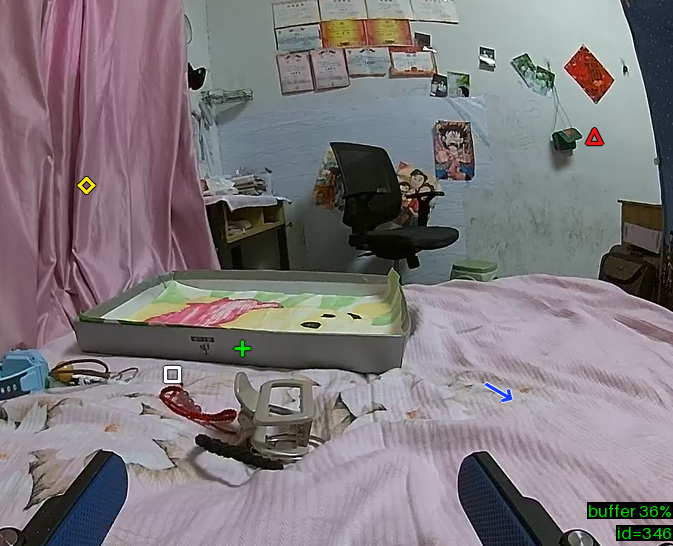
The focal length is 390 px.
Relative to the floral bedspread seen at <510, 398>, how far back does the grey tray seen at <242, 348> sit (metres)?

approximately 0.066 meters

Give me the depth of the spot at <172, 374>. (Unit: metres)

approximately 0.294 meters

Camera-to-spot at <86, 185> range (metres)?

approximately 0.929 meters

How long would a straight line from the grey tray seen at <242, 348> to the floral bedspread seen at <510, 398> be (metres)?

approximately 0.230 meters

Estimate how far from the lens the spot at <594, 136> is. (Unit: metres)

approximately 2.104 meters

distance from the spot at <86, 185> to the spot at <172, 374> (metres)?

approximately 0.915 meters

